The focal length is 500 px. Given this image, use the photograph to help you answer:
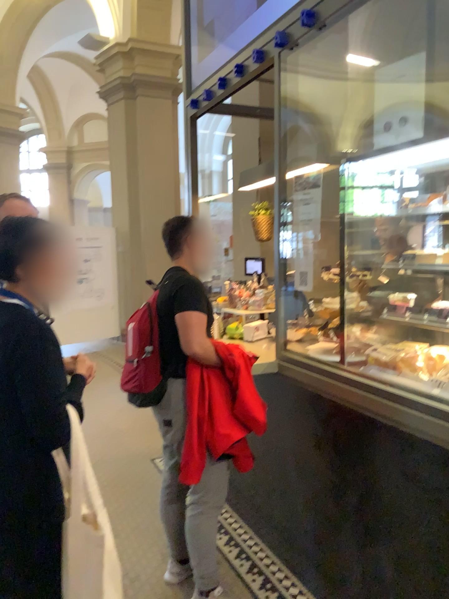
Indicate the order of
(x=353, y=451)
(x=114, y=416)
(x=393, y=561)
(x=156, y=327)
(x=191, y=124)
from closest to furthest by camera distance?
(x=393, y=561)
(x=353, y=451)
(x=156, y=327)
(x=191, y=124)
(x=114, y=416)

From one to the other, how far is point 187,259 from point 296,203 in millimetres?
560

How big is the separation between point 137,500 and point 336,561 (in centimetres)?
144

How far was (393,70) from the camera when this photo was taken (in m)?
1.83

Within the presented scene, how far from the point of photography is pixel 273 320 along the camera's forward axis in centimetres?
255

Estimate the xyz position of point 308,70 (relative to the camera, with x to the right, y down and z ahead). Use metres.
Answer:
(0.67, -1.82, 3.99)

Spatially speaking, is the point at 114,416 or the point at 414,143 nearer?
the point at 414,143

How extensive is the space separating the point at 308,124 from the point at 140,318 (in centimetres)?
248

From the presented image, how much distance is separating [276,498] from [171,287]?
3.91 ft

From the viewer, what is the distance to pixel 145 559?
8.05ft

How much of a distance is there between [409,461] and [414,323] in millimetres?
1075

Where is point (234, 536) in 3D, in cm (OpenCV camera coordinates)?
(4, 127, 266)

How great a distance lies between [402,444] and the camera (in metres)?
1.64

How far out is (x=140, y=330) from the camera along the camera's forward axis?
2.14 meters

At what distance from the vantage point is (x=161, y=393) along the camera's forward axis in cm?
215

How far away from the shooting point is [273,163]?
7.64 ft

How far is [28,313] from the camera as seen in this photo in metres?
1.32

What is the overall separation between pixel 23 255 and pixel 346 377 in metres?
1.23

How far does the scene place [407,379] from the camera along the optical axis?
70.0 inches

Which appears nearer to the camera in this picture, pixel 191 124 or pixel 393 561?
pixel 393 561

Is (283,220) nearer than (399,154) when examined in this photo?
No

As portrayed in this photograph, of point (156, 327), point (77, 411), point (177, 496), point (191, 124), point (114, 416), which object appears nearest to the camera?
point (77, 411)

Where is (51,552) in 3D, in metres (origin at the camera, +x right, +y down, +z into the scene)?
(-0.48, 0.70, 1.37)
